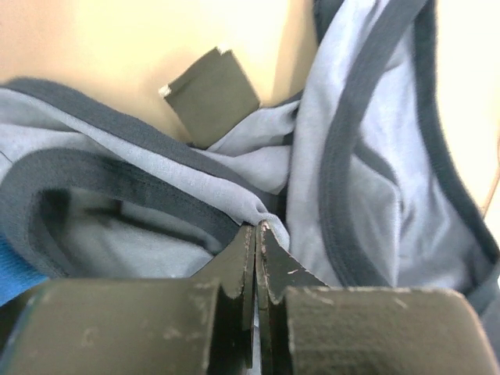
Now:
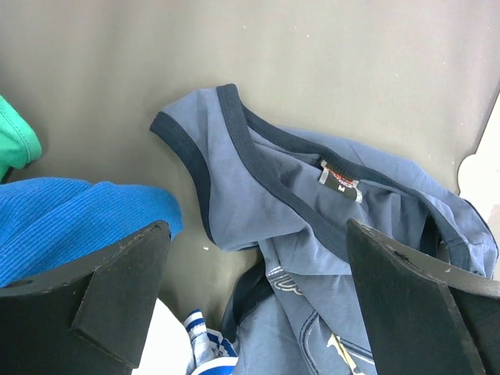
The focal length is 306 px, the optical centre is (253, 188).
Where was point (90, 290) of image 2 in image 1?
on the gripper
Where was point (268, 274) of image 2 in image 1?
hidden
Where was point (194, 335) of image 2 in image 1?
out of view
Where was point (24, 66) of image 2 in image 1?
out of view
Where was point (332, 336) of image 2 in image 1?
out of view
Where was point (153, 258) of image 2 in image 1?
on the gripper
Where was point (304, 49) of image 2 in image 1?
out of view
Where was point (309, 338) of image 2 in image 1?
out of view
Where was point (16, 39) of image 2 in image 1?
out of view
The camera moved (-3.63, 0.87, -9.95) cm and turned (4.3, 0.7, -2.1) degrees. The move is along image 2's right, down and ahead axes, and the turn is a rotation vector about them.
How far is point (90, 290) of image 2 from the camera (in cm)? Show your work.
In image 1: it moves with the camera, so can't triangulate
Depth ≈ 8.1 cm
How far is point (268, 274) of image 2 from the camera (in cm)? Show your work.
In image 1: hidden, so can't triangulate
Depth ≈ 24.7 cm
